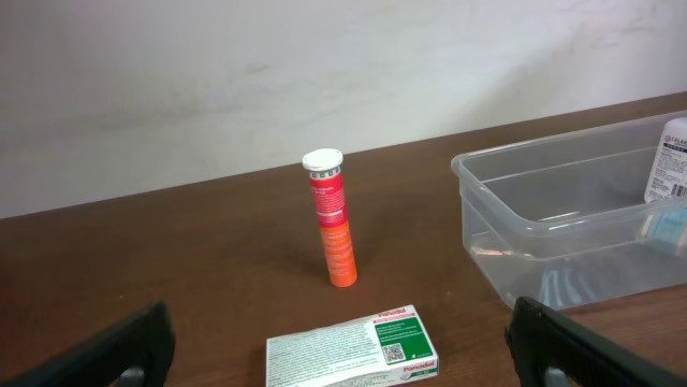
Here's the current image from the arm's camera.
Putting the orange Redoxon tube and the white bottle at (667, 186) in a lunchbox without changing their sideways order in the image, on which side does the white bottle at (667, 186) end up: left or right? Answer: right
If you cut out the white bottle at (667, 186) and the orange Redoxon tube and pasted them in a row reversing their left-to-right order, which would be leftmost, the orange Redoxon tube or the white bottle at (667, 186)? Answer: the white bottle
